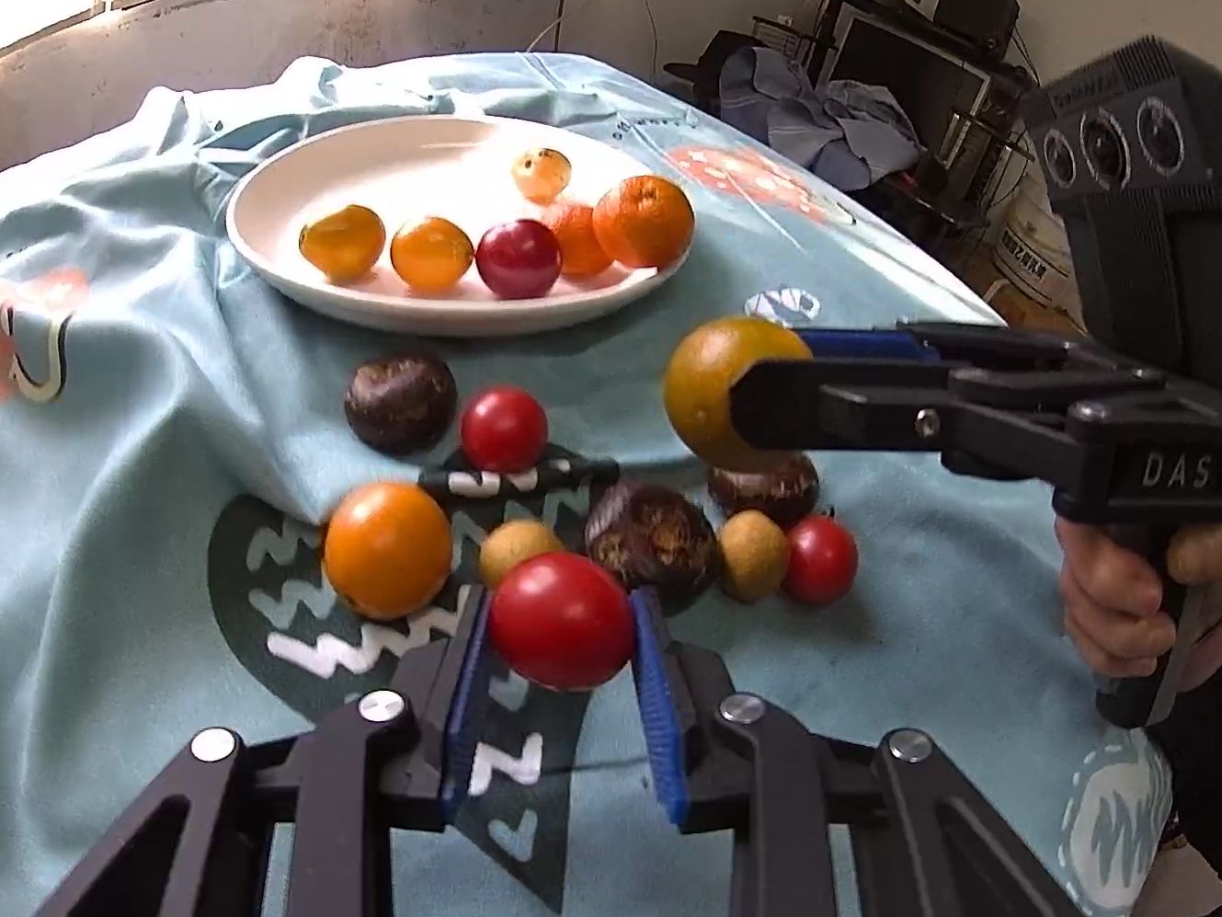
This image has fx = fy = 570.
- Which horizontal direction does the red tomato at [561, 621] take toward the white plate at [264, 227] in this image, right or left?
a: left
b: right
- a: left
- Is a gripper opening of 2.1 cm too small to fit around the red tomato at [561, 621]?
a: No
b: Yes
- b: Yes
- If the robot picked up the red tomato at [561, 621] and set it down at the white plate at [264, 227], would the object move farther from the camera or closer to the camera?
a: farther
b: closer
- a: farther
- Down or up in the picture: which way must the white plate at [264, 227] go to end up at the red tomato at [561, 621]?
a: up
b: down
- b: down
